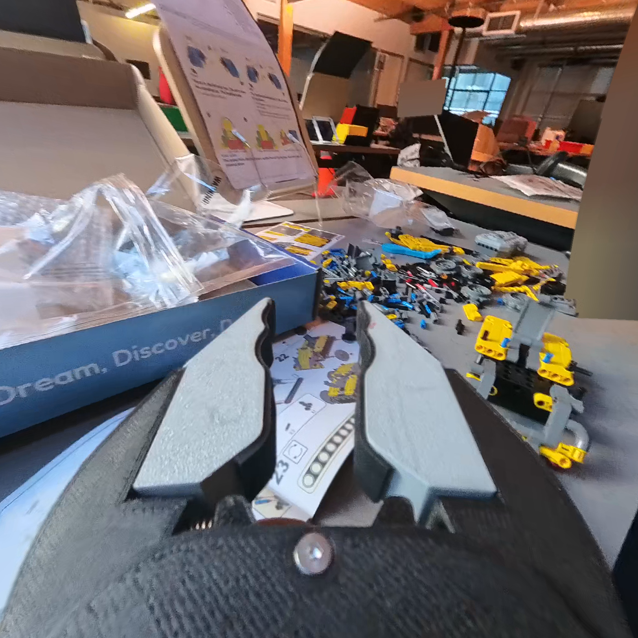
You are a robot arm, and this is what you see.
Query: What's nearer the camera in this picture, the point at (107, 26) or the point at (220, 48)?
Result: the point at (220, 48)
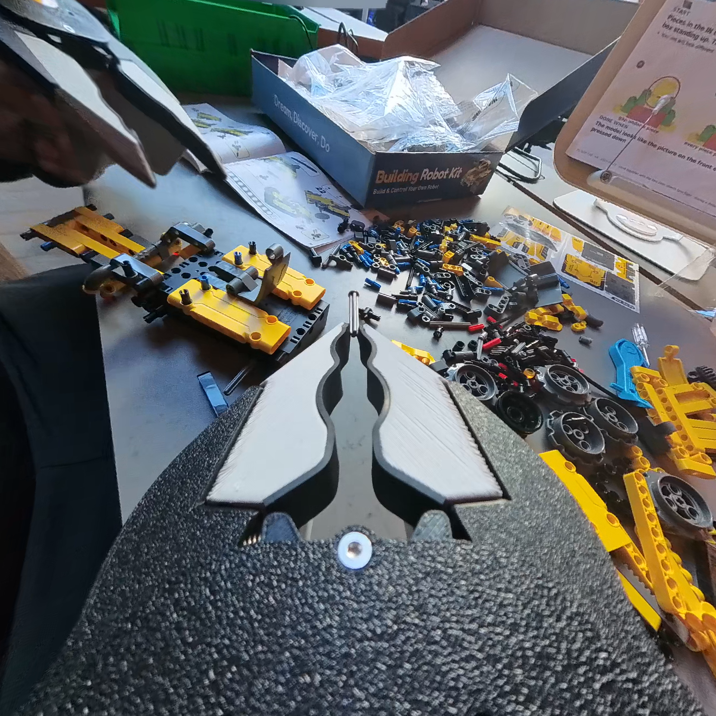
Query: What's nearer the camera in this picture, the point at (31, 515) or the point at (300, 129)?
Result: the point at (31, 515)
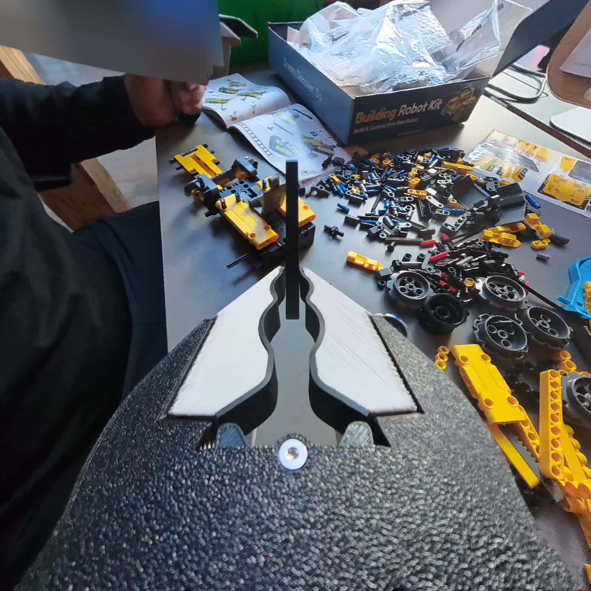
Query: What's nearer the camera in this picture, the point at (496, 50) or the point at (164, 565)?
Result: the point at (164, 565)
